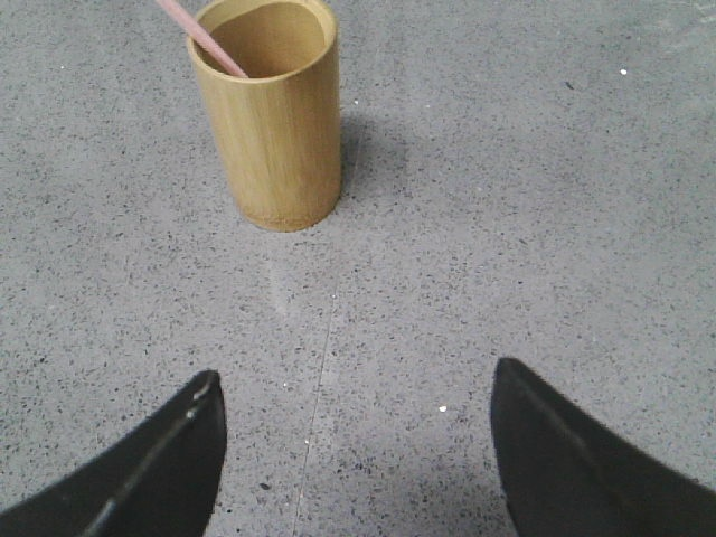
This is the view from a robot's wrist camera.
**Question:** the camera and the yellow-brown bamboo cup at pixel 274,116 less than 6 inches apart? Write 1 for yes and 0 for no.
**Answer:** 0

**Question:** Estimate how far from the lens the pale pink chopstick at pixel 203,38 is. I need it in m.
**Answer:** 0.291 meters

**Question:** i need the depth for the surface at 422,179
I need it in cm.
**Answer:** 40.9 centimeters

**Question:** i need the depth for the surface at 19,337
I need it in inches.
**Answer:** 13.2 inches

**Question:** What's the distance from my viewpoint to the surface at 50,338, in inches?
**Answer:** 13.2 inches

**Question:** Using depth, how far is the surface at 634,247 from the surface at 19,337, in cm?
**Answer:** 39.9 centimeters

